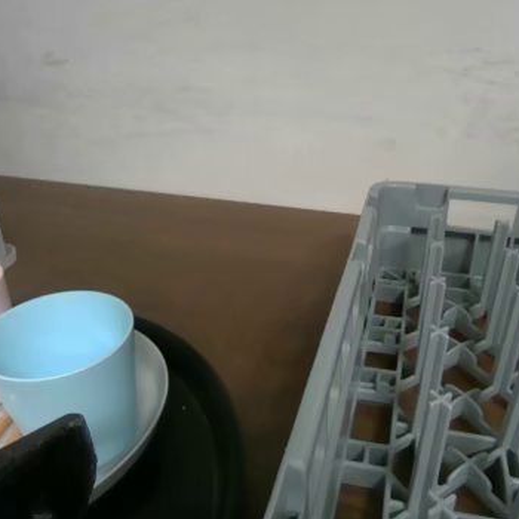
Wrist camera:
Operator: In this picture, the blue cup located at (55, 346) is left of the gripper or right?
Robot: Left for the blue cup located at (55, 346).
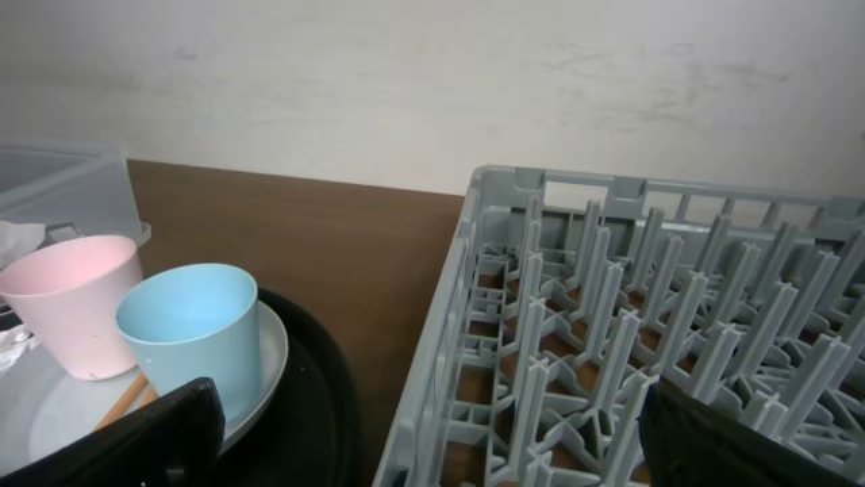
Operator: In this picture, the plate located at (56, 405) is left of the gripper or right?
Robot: Left for the plate located at (56, 405).
